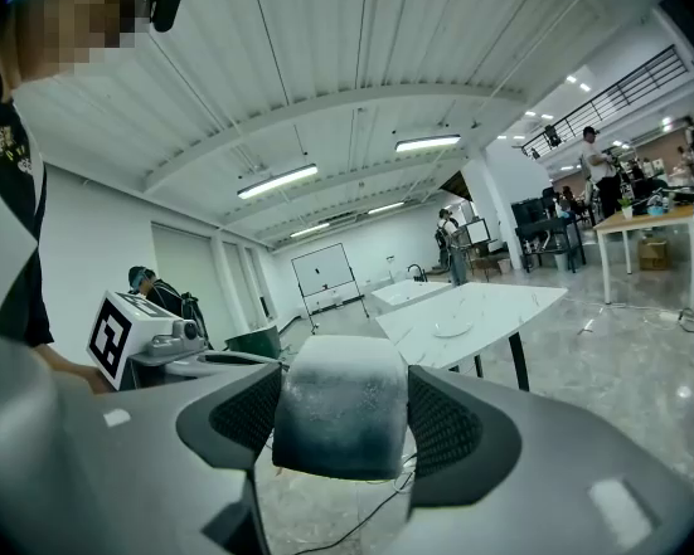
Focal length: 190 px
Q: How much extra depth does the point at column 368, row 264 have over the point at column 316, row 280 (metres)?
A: 0.85
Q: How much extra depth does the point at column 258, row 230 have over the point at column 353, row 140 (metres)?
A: 2.32
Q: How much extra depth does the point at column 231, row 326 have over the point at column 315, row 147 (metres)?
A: 0.91
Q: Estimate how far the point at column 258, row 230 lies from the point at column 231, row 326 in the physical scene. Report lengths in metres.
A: 2.69
